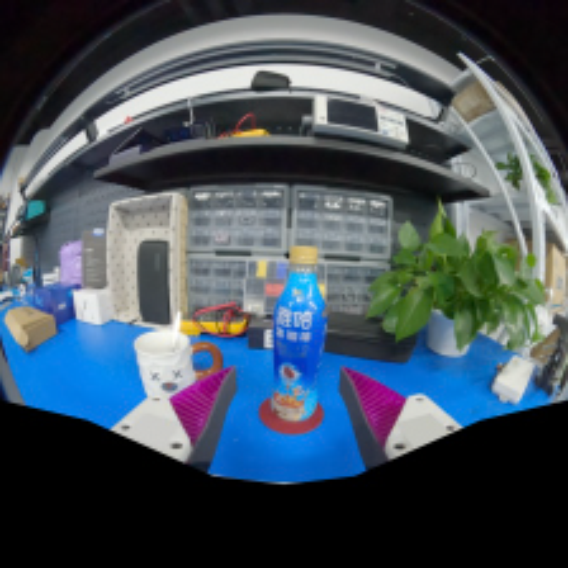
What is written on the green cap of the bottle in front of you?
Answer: The bottle's cap isn't green; it is a gold or tan colour.
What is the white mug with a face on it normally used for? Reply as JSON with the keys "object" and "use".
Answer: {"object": "mug", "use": "holding drinks"}
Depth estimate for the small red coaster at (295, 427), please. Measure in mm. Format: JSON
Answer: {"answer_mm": 239}
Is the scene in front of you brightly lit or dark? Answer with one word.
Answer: Bright
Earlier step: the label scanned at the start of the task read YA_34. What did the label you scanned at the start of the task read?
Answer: The label read YA_34.
